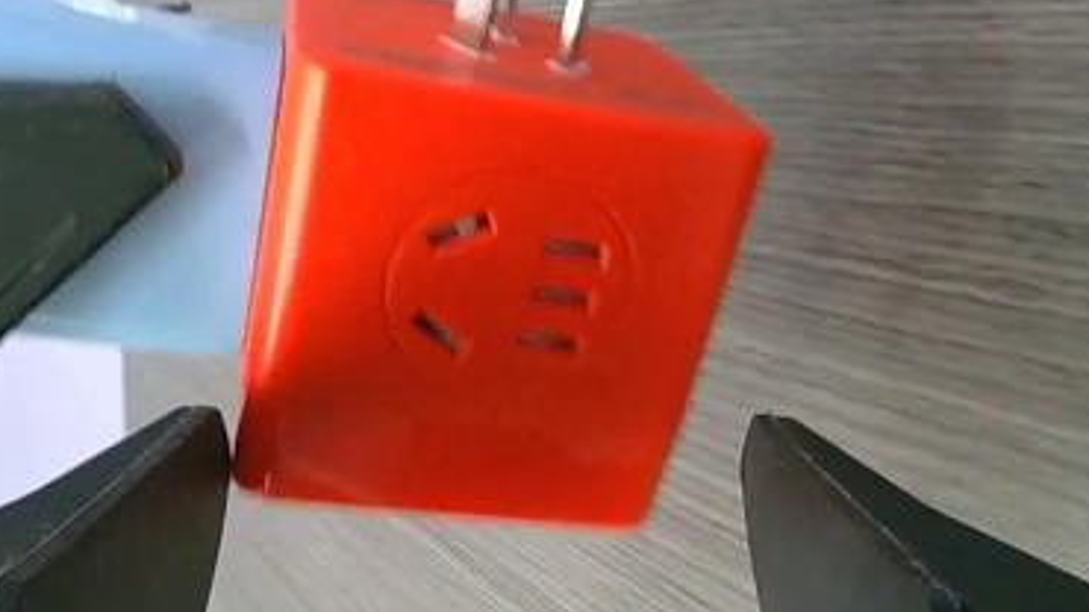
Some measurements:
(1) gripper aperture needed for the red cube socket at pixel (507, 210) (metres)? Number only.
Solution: 0.056
